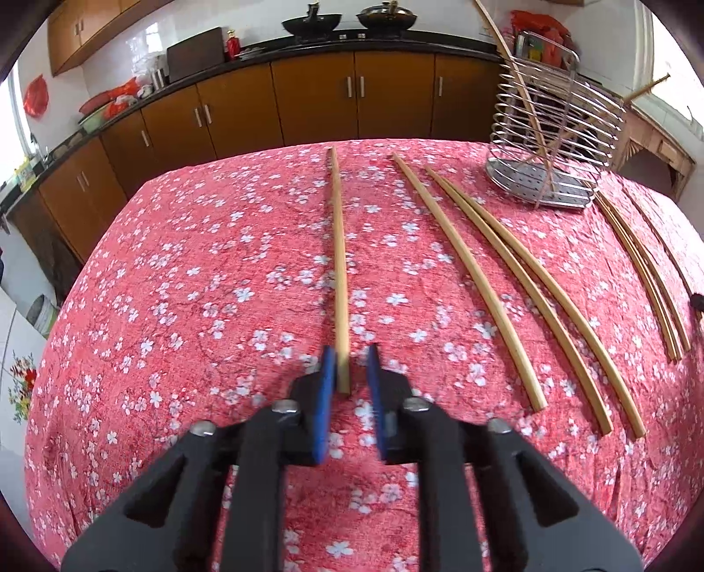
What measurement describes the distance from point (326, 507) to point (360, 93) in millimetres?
1357

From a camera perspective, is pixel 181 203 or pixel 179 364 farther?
pixel 181 203

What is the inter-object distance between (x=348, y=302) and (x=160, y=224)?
0.210 metres

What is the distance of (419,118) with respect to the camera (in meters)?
1.131

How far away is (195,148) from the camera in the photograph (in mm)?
1122

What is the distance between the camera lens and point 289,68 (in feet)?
2.934

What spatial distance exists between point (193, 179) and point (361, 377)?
297mm

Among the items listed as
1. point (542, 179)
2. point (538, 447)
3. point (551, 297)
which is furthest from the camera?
point (542, 179)

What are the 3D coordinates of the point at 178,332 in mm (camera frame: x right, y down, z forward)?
(-106, 29, 141)

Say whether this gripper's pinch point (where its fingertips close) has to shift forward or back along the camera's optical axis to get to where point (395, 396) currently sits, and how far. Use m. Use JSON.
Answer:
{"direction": "back", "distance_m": 0.045}

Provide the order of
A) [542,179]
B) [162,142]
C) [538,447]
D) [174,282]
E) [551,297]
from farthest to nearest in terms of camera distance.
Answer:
[162,142]
[542,179]
[174,282]
[551,297]
[538,447]

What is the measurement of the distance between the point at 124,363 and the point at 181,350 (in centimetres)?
5.1

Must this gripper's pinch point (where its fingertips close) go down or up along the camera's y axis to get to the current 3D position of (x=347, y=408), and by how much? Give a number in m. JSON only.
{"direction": "down", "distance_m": 0.020}

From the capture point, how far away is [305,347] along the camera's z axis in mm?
134

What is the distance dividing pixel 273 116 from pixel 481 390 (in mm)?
1360

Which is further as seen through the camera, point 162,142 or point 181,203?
point 162,142

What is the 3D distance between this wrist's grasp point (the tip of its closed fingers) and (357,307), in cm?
2.9

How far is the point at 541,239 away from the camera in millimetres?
177

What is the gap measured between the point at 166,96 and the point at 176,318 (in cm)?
143.3

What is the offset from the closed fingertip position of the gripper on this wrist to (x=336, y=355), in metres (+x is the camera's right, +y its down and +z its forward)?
(-0.007, -0.001, -0.003)

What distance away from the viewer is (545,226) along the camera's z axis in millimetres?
188

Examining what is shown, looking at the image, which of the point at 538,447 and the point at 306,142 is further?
the point at 306,142

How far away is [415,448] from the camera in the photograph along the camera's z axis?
65 mm

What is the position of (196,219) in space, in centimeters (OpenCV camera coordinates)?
(-14.1, -6.1, 21.4)

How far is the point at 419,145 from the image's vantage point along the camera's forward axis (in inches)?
11.11

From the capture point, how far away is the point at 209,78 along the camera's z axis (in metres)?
0.849

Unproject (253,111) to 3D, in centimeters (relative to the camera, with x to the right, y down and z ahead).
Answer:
(-46.6, -83.1, 103.5)
